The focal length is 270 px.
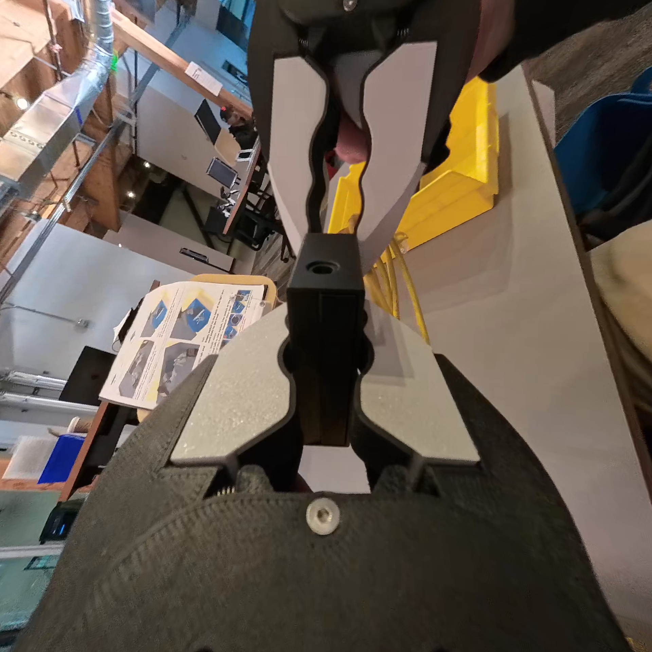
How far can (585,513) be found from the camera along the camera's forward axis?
0.703ft

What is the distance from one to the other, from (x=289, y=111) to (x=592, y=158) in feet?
3.455

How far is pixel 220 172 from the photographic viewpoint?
130.97 inches

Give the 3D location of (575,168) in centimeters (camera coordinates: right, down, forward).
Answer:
(69.9, -43.9, 76.5)

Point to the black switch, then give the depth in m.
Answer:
[324, 352], 0.094 m

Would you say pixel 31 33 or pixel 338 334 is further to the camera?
pixel 31 33

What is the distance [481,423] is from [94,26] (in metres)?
5.170

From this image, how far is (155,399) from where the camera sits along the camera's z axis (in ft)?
1.767

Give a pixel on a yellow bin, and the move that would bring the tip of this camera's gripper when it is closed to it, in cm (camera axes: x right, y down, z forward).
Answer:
(458, 187), offset (16.2, -16.0, 19.3)

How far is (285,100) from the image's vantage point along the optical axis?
0.402 ft

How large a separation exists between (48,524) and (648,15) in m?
7.467

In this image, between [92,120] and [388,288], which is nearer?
[388,288]

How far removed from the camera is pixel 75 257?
4.052 metres

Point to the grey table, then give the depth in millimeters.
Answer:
(511, 388), 285 millimeters

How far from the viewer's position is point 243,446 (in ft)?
0.211

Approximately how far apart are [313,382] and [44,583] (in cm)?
605.0

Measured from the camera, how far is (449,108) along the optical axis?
0.349 ft

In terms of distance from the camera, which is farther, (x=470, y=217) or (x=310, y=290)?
(x=470, y=217)

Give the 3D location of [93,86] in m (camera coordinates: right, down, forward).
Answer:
(-2.742, -2.831, 3.227)

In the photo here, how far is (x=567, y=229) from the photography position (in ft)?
0.939
